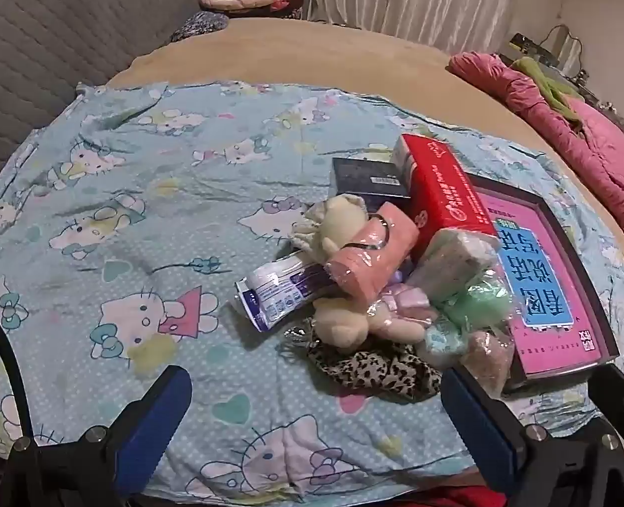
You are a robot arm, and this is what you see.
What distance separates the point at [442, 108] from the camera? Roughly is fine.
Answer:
The z-distance from the camera to the point at [442, 108] is 67 centimetres.
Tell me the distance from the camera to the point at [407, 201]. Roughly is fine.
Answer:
The point at [407, 201] lies at roughly 29 centimetres from the camera.
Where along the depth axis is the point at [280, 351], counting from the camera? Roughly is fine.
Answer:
The point at [280, 351] appears at a camera distance of 23 centimetres.
